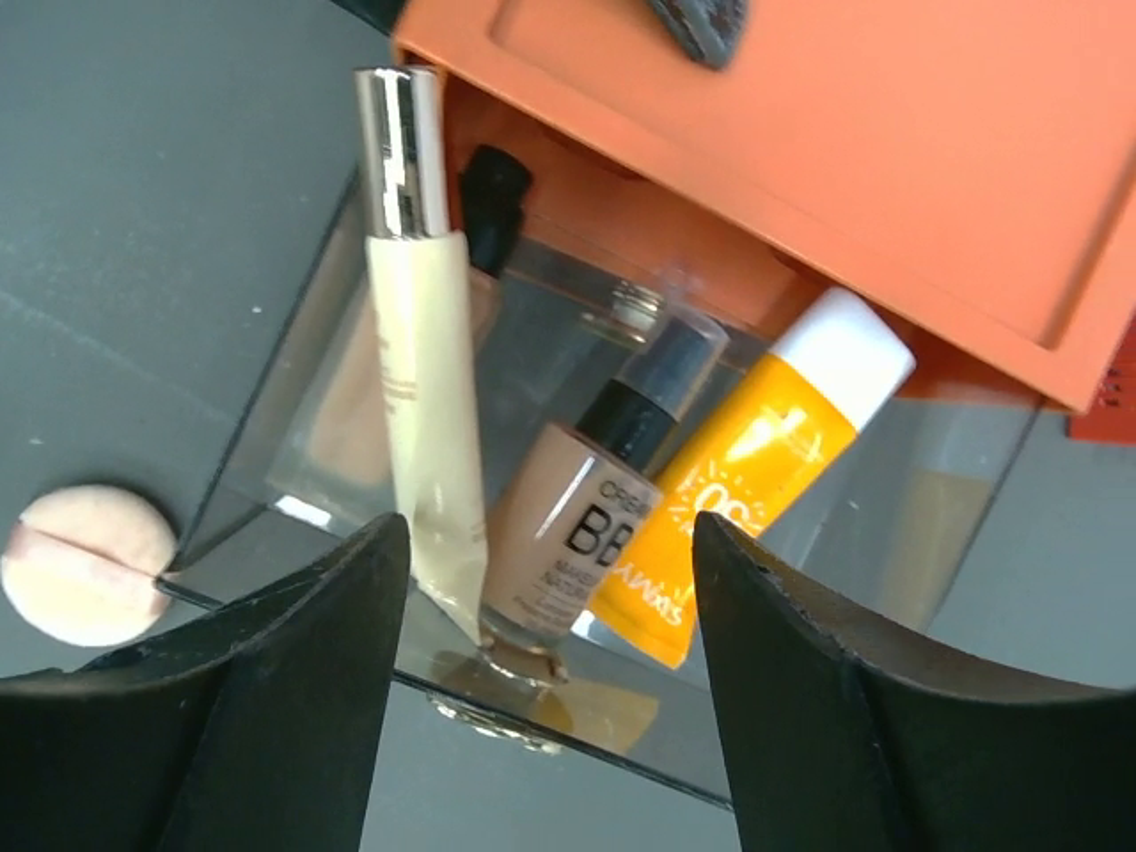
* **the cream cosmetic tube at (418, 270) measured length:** 11.3cm
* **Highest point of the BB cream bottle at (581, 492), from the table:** 11.2cm
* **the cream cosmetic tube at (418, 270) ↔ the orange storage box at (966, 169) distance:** 11.7cm
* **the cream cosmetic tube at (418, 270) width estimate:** 1.8cm
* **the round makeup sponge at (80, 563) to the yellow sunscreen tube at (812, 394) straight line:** 25.5cm
